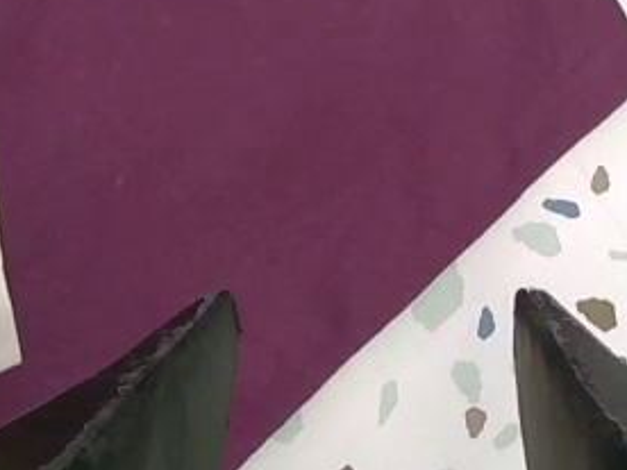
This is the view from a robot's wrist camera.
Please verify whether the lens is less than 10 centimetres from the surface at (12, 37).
nope
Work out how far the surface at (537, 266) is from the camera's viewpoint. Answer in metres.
About 0.324 metres.
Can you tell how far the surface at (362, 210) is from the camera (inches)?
That's 11.8 inches.
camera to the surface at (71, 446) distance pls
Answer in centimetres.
Depth: 8.9 centimetres.
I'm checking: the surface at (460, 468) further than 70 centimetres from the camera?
nope
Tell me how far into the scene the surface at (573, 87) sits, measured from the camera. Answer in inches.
I'd say 12.5 inches.
